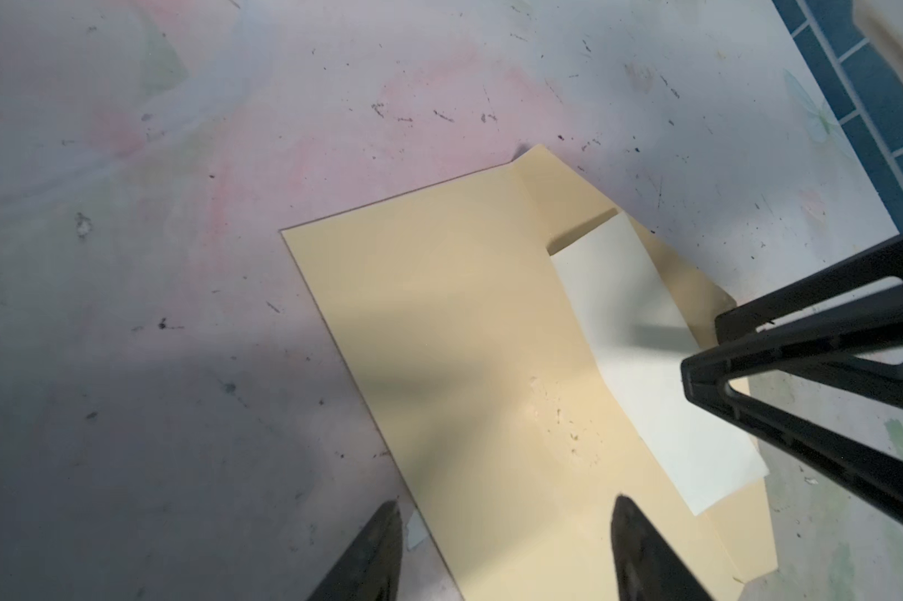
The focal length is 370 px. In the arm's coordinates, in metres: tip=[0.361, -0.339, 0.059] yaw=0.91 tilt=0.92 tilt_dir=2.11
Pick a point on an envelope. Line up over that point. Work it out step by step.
Envelope: pixel (516, 444)
Where the gripper would land: (443, 499)
Gap right in the picture ≈ 0.030 m
Gap up in the picture ≈ 0.017 m
Picture right, in the arm's axes = (cos(yaw), sin(yaw)) = (cos(0.91), sin(0.91)) = (0.614, 0.790)
Picture up, in the arm's axes = (-sin(yaw), cos(yaw)) = (-0.790, 0.614)
Move = gap right · picture right + gap up · picture up = 0.030 · (0.614, 0.790) + 0.017 · (-0.790, 0.614) = (0.005, 0.034) m
Goal = tip + move = (0.361, -0.339) + (0.005, 0.034) = (0.366, -0.305) m
Length of the move = √(0.005² + 0.034²) = 0.034 m
Already lined up (within 0.02 m)? 0.034 ≥ 0.02, so no
